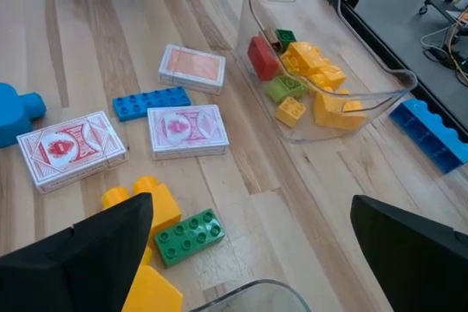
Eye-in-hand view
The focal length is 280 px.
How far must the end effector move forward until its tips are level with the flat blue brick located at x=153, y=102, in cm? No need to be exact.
27 cm
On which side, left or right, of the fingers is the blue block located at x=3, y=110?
left
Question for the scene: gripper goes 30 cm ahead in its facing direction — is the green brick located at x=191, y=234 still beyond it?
no
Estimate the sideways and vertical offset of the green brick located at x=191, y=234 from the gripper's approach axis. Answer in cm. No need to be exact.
left: 5 cm; down: 11 cm
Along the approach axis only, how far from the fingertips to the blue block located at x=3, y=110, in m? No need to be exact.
0.19 m
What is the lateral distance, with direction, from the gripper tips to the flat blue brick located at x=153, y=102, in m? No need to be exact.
left: 0.11 m
